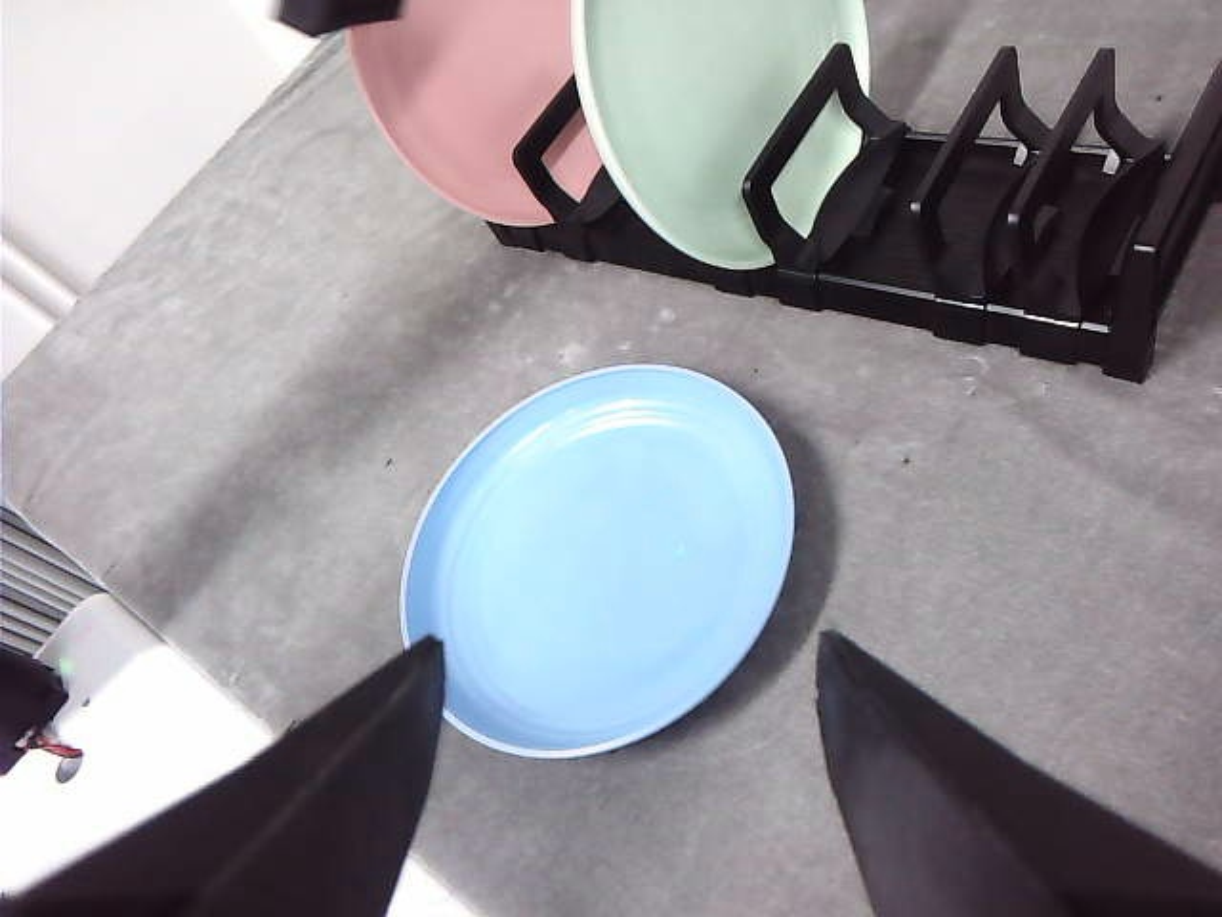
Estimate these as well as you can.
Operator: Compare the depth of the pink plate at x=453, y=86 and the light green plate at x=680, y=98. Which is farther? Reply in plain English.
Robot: I think the pink plate.
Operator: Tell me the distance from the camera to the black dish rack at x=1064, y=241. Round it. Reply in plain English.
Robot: 0.39 metres, roughly.
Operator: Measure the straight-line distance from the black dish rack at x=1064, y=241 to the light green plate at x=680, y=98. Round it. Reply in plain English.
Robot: Just about 0.19 metres.
